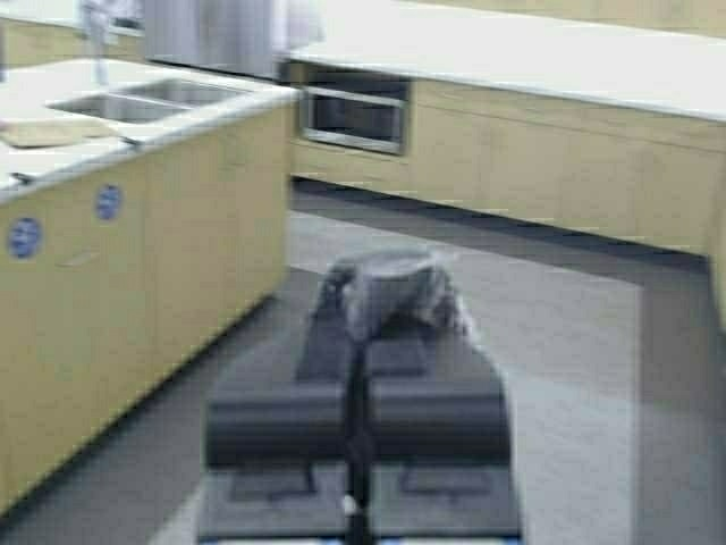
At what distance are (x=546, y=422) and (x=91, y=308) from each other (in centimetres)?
130.3

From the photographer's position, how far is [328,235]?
10.875 ft

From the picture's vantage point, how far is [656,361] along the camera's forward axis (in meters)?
2.548

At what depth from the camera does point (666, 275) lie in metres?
3.232

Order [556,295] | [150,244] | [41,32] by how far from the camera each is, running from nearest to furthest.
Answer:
1. [150,244]
2. [556,295]
3. [41,32]

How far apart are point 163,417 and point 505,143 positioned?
6.587 ft

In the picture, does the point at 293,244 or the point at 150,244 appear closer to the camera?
the point at 150,244

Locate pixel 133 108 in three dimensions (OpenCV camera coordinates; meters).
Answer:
(-0.797, -0.469, 2.277)

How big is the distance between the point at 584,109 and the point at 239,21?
1632mm

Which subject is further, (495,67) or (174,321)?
(495,67)

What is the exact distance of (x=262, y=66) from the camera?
3456mm

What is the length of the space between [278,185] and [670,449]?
1492 mm

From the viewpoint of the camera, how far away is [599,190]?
330.0cm

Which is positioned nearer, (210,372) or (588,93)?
(210,372)

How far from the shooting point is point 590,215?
3356 mm

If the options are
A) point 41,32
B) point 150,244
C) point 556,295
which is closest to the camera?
point 150,244

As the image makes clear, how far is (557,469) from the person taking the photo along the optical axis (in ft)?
6.502

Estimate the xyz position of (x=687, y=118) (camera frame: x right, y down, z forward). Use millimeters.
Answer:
(1262, -593, 3074)

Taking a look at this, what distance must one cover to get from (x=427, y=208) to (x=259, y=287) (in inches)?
55.04

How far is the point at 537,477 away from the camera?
1.950 m

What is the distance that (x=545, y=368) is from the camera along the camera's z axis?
2446 millimetres

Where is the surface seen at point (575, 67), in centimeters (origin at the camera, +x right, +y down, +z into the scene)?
(86.2, -88.6, 337.5)

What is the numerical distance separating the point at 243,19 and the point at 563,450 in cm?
242.9
